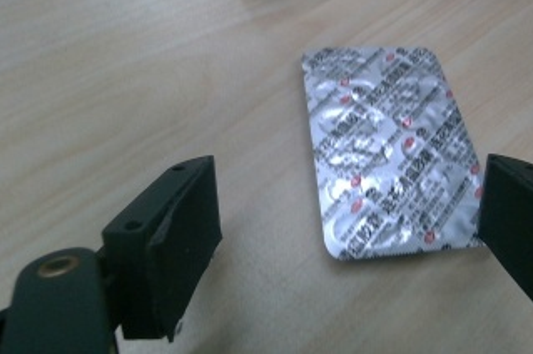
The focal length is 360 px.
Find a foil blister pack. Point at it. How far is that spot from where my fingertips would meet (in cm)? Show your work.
Where the fingertips would meet: pixel (345, 177), depth ≈ 11.4 cm
Foil blister pack: pixel (396, 162), depth ≈ 12.3 cm
Forward = object depth - fingertip depth = 12.3 - 11.4 = 0.9 cm
Right of the fingertips ≈ 1.8 cm
Down from the fingertips ≈ -0.4 cm
Distance = √(forward² + right² + down²) = √(0.9² + 1.8² + (-0.4)²) = 2.1 cm
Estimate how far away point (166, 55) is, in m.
0.151
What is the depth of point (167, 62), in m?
0.149
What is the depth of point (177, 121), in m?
0.135
